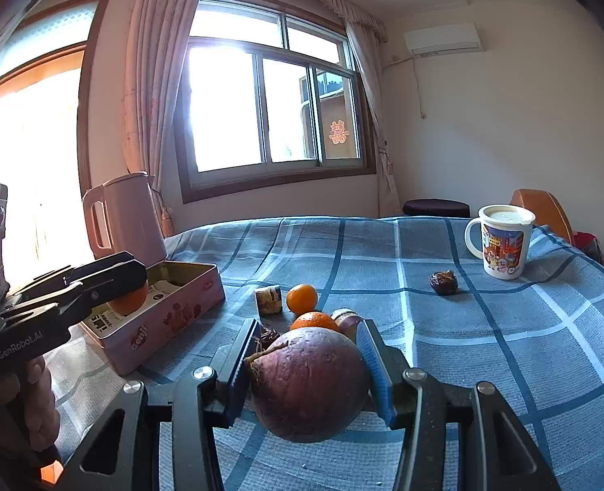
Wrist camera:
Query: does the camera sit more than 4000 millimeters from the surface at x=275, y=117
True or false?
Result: False
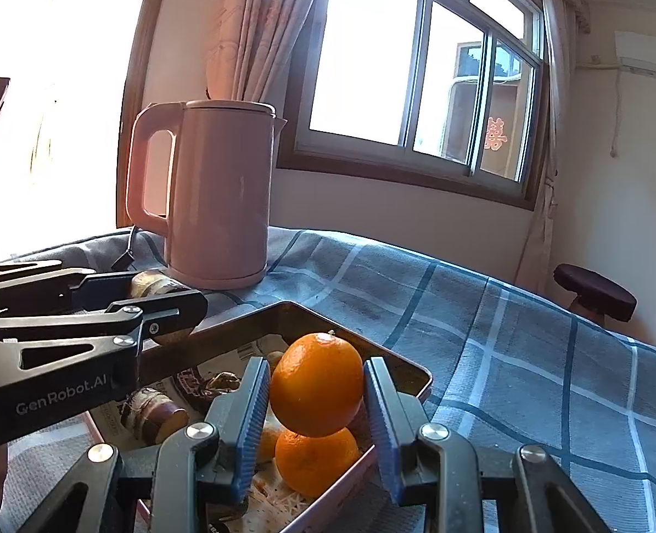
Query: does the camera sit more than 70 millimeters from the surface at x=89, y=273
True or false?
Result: True
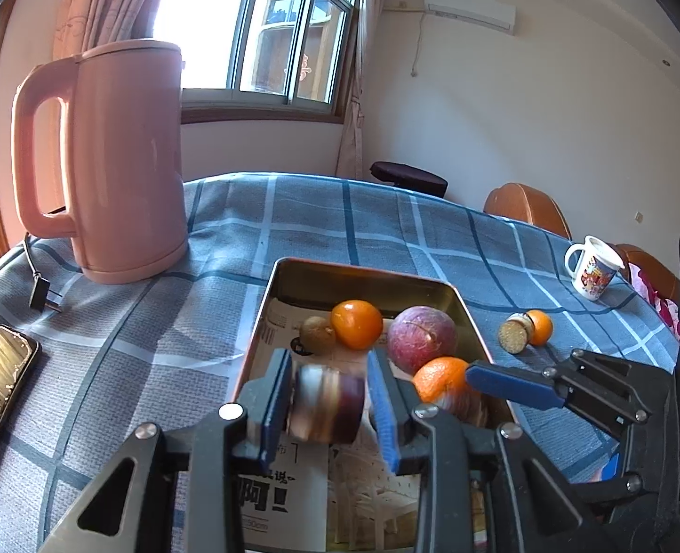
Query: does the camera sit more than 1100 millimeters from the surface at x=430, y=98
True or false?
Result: True
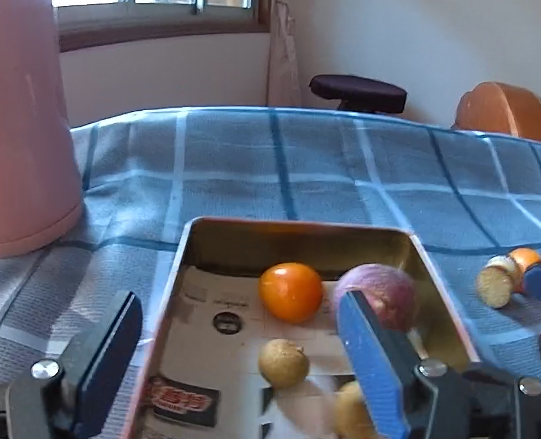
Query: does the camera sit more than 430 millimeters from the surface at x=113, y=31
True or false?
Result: True
